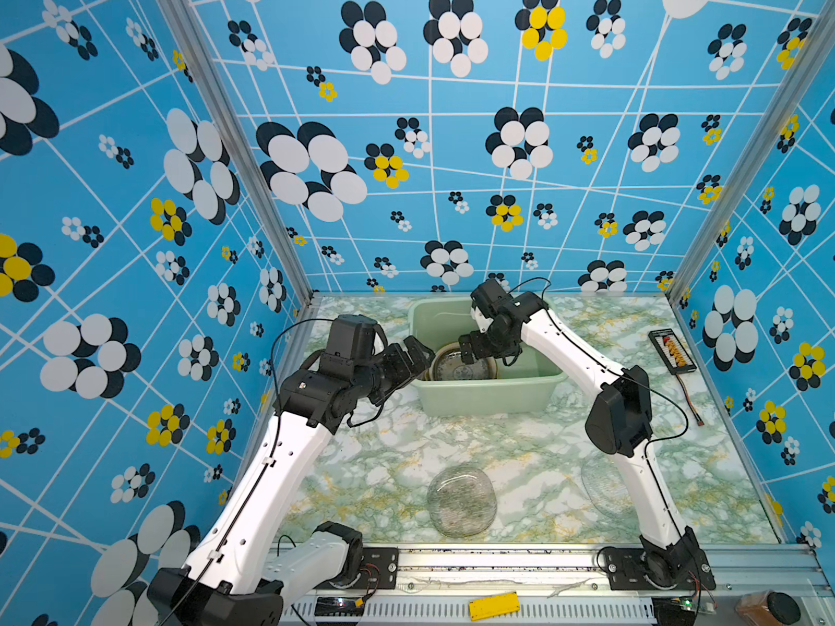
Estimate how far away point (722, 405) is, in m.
1.03
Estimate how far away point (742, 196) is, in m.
0.96
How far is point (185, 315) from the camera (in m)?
0.76
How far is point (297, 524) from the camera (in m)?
0.81
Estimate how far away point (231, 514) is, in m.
0.40
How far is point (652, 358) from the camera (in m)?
1.08
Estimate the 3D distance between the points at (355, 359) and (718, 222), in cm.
100.1
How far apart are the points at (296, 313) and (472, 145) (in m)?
0.75
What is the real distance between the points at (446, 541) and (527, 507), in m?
0.18
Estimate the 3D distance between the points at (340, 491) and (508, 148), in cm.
88.0
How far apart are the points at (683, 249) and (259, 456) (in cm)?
118.4
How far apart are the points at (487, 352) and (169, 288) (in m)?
0.62
